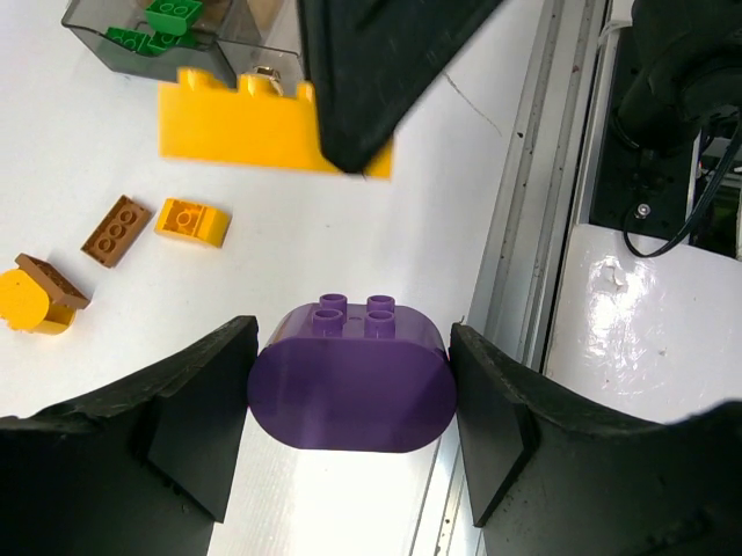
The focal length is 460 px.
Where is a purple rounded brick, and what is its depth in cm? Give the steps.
Pixel: (353, 381)
Endpoints: (251, 369), (453, 376)
Size in the image = √((453 - 251)² + (376 - 369)²) = 202 px
Physical size ≈ 6.0 cm
Depth = focal length × physical size / size in the image = 460 × 6.0 / 202 = 13.7 cm
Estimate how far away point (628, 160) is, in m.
0.38
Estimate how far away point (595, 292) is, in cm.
35.7
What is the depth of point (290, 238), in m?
0.40
